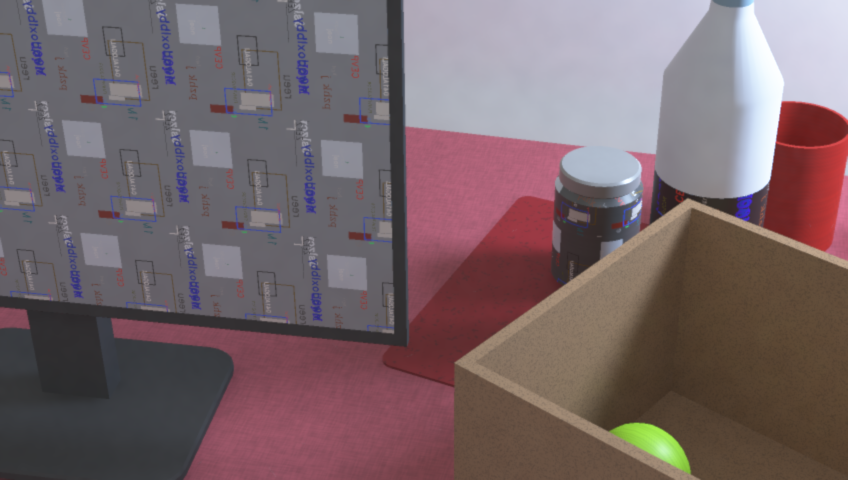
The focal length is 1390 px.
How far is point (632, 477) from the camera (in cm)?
78.0
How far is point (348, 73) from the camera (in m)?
0.880
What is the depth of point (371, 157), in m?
0.910
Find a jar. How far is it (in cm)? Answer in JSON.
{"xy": [593, 208], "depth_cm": 115.1}
